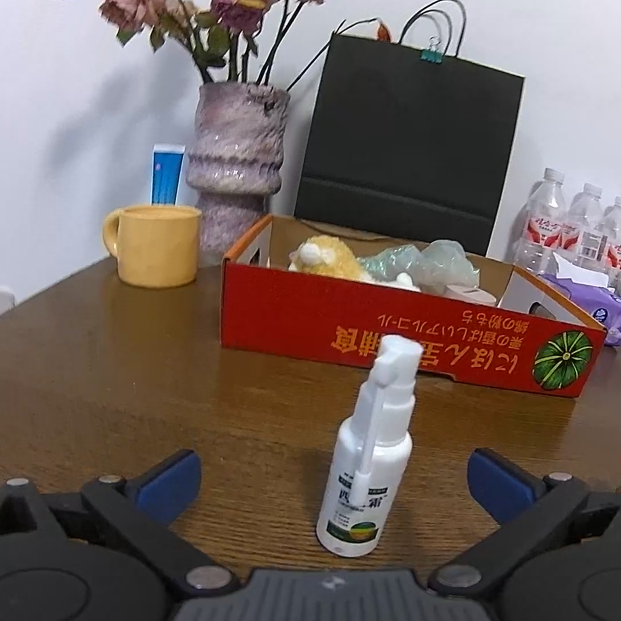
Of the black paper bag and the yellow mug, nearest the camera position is the yellow mug.
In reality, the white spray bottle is 2.7 cm wide.
